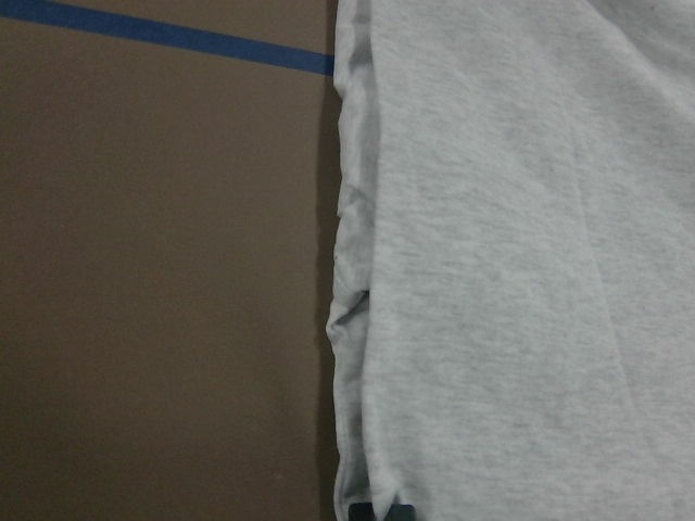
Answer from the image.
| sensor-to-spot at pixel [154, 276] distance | 16.2 cm |
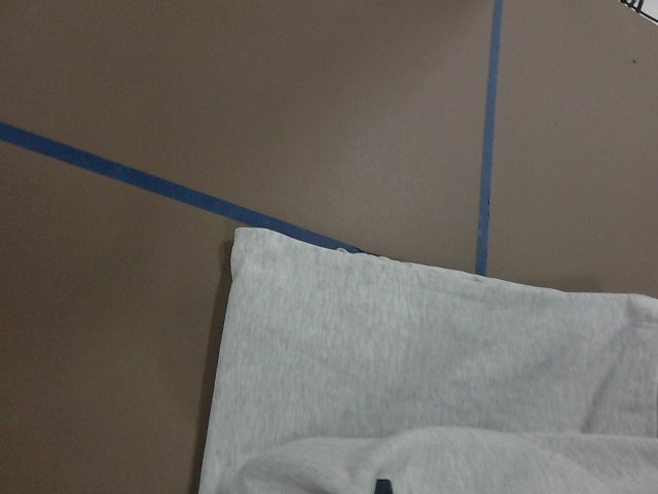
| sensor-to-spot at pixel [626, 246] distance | 43.3 cm |
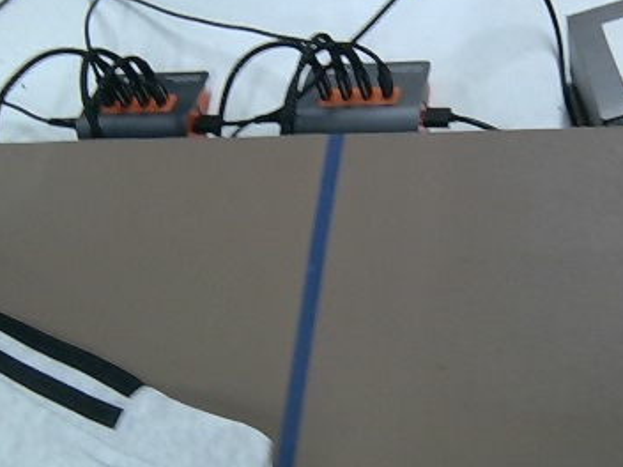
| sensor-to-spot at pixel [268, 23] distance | 67.9 cm |
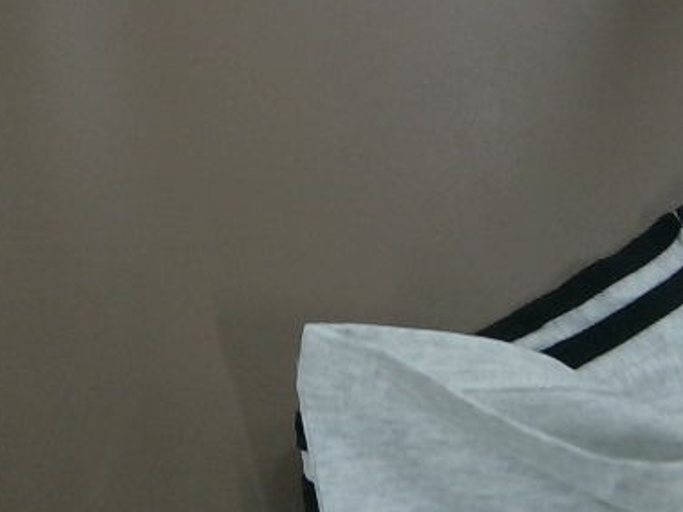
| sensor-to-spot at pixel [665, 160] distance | 34.5 cm |
